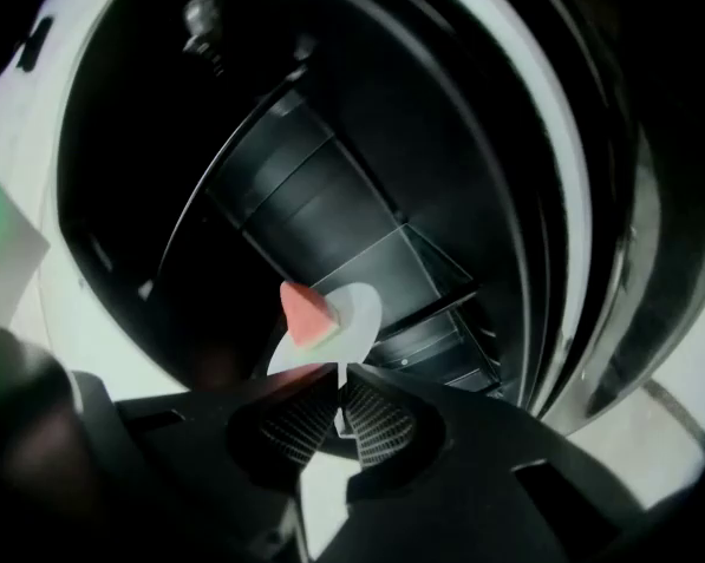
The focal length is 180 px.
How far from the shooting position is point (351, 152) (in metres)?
0.291

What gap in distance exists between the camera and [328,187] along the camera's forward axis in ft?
1.074

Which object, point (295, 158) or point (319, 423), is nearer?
point (319, 423)

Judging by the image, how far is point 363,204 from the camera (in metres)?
0.346

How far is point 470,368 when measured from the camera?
0.428m

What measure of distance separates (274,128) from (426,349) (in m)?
0.723

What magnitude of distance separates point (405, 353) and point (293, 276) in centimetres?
44.5

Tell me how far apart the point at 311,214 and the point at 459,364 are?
1.862 feet

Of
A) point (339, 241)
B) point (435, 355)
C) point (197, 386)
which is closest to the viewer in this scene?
point (197, 386)

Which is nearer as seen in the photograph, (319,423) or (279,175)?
(319,423)

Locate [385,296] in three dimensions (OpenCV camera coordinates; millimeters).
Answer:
(84, 39, 451)

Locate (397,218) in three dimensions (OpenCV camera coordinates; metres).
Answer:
(0.095, -0.131, 0.359)

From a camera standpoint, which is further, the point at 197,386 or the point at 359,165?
the point at 359,165

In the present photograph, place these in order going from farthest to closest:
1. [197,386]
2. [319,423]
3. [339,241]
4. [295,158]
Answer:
[339,241] > [295,158] > [197,386] > [319,423]

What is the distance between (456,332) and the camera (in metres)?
0.530

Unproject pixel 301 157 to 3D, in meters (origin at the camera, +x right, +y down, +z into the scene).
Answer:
(-0.096, -0.239, 0.294)

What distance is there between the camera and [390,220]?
0.362 m

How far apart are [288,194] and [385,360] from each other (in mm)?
585

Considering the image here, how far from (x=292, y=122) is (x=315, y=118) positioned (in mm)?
45

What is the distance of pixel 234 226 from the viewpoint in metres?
0.356

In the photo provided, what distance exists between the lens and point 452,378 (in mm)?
443

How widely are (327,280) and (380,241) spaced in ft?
0.511

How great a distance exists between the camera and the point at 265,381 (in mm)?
71
